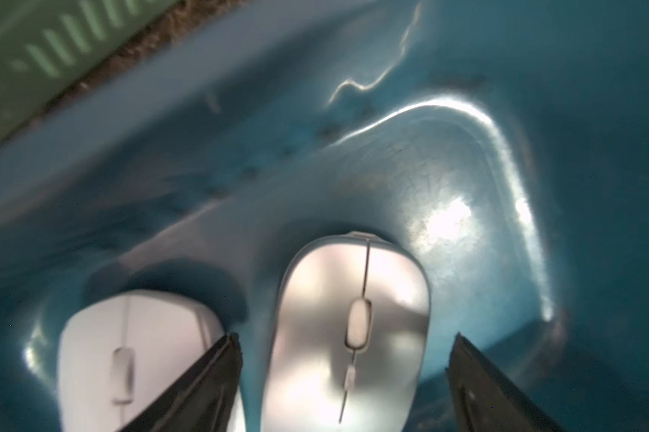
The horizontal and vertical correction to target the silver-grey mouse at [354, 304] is 0 centimeters right and 2 centimeters up.
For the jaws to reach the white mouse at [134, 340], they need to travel 8 centimeters left, 1 centimeter up and 0 centimeters back.
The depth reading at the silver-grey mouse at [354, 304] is 9 centimeters.
